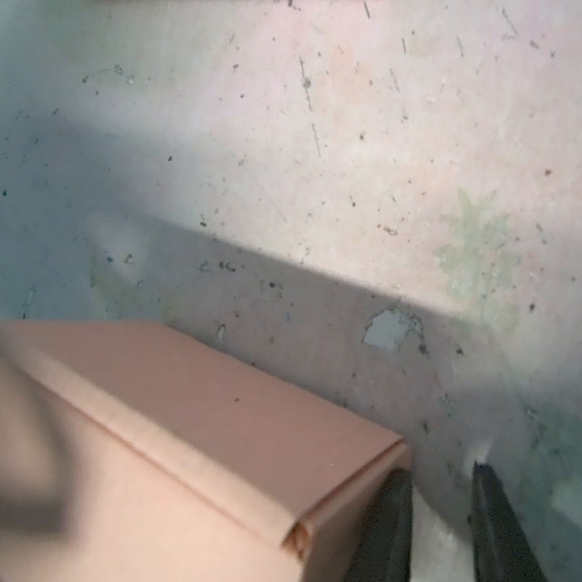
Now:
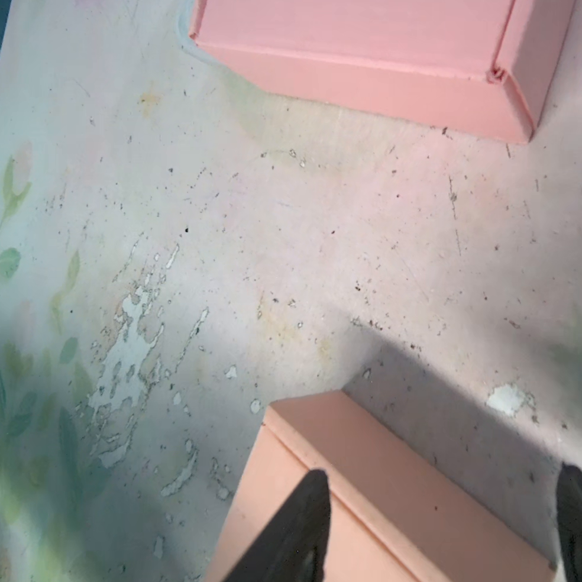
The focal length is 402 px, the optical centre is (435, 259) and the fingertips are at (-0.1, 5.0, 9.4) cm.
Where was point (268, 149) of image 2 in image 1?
[90, 71]
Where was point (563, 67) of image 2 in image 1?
out of view
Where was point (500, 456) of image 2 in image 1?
[384, 406]
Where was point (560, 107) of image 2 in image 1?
out of view
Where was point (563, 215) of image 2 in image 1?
[438, 77]
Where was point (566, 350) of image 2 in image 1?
[455, 251]
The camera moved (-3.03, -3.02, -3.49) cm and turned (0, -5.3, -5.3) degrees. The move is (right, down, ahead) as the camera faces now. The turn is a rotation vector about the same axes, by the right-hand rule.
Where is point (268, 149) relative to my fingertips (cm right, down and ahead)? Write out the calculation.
Match in image 1: (90, 71)
Lens distortion: small
Corrected for the turn = (90, 71) rotated by (0, 5.3, 5.3) degrees = (167, 56)
Disparity in x = 167 - 268 = -101 px
Pixels from centre = 167 - 435 = -268 px
Depth = (focal length × move right - pixels from centre × move ahead) / disparity = (402 × (-3.03) - (-268) × (-3.49)) / (-101) = (-1218.06 - 935.32) / (-101) = -2153.38 / (-101) = 21.3 cm
Right of the camera ≈ -8.9 cm
Down from the camera ≈ -5.5 cm
Offset = (right, down, depth) - fingertips = (-8.9, -5.5, 21.3) - (-0.1, 5.0, 9.4) = (-8.8, -10.5, 11.9) cm
Would the fingertips close on that exact spot? no
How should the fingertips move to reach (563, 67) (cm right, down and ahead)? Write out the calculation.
Match in image 1: out of view, so can't triangulate
Depth ≈ 14.5 cm
Right of the camera ≈ 4.6 cm
Down from the camera ≈ -6.5 cm
Offset = (right, down, depth) - fingertips = (4.6, -6.5, 14.5) - (-0.1, 5.0, 9.4) = (4.7, -11.5, 5.1) cm
Would the fingertips close on that exact spot? no
